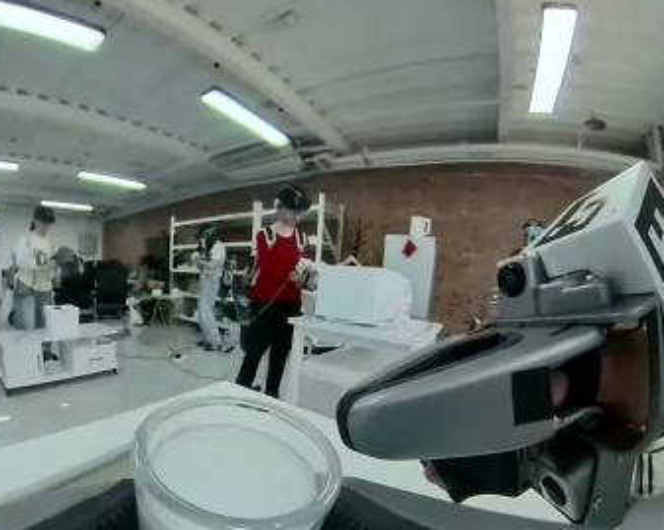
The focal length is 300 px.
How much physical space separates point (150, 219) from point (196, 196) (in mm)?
1012

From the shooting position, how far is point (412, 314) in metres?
3.331

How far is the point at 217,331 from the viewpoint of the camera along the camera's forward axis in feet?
12.130

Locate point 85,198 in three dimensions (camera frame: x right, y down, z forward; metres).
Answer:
(-4.716, -1.618, 4.682)

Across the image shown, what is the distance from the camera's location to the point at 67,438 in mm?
219

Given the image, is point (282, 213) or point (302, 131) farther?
point (302, 131)

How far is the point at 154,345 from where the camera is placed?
316.3 cm

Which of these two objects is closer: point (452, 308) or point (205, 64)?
point (205, 64)

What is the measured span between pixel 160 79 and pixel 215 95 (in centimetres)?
82.3

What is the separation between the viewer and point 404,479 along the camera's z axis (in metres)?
0.302

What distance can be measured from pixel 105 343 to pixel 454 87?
13.622 ft

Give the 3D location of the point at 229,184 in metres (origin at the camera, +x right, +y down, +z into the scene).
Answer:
(-1.731, -1.490, 5.132)

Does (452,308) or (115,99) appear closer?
(115,99)

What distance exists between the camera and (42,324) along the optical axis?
1838 millimetres

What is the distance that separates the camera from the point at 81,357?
177.9cm

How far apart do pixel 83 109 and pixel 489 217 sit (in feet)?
16.211

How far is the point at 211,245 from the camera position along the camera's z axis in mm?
4045

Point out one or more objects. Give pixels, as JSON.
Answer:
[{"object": "cup", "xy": [233, 513]}]
